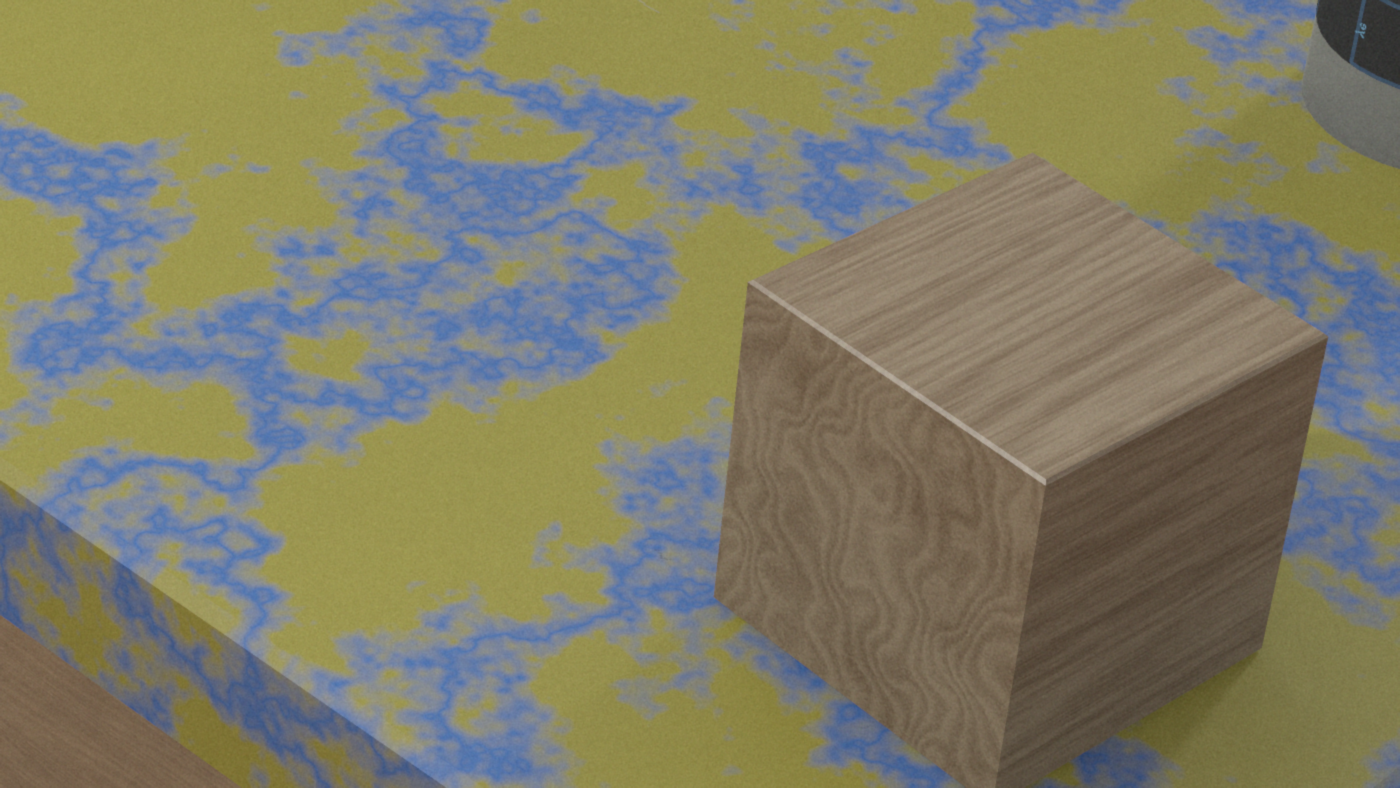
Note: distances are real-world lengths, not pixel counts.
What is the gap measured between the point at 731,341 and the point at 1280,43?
0.469 ft

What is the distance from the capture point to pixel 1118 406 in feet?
1.715

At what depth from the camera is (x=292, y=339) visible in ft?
2.018

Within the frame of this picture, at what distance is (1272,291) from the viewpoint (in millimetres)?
648

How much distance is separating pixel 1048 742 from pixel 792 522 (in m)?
0.046

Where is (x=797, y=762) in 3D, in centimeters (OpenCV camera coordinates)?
(1.3, 5.0, 54.5)

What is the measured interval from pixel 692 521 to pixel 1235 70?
16.9cm

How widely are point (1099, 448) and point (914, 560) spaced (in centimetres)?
3.3

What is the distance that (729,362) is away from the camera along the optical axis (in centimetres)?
62.0

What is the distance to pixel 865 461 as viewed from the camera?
0.534 metres

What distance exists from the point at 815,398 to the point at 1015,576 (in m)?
0.039

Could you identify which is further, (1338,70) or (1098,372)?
(1338,70)

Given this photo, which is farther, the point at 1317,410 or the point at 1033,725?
the point at 1317,410

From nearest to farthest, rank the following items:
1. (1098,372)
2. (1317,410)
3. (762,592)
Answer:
1. (1098,372)
2. (762,592)
3. (1317,410)

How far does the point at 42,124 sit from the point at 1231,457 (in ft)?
0.729

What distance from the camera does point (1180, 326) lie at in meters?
0.539

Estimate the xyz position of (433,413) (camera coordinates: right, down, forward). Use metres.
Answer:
(-0.040, 0.003, 0.603)

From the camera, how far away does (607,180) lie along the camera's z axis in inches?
25.92

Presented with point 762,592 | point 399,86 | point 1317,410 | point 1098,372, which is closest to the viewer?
point 1098,372

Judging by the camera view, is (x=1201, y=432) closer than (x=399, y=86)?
Yes

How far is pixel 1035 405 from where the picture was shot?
52.1 cm

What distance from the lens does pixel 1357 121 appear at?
2.238 ft

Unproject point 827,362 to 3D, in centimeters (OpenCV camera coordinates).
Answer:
(1.7, -0.4, 53.3)
